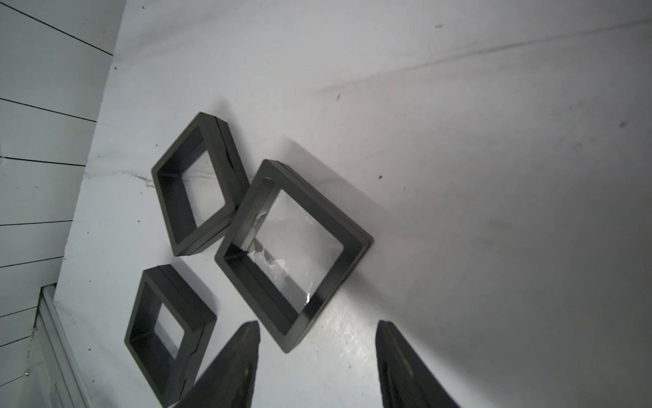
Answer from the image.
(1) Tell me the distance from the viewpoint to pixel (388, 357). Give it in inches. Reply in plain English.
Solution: 3.3 inches, roughly.
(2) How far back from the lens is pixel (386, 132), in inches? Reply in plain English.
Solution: 4.4 inches, roughly.
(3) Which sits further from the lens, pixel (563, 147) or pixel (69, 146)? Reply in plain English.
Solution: It would be pixel (69, 146).
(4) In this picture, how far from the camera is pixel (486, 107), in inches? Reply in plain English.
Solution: Roughly 3.7 inches from the viewpoint.
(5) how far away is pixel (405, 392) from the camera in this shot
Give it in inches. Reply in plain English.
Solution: Looks like 2.7 inches.
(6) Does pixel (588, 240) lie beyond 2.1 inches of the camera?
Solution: Yep
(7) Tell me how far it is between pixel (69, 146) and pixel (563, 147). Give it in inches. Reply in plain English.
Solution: Around 16.8 inches, point to point.
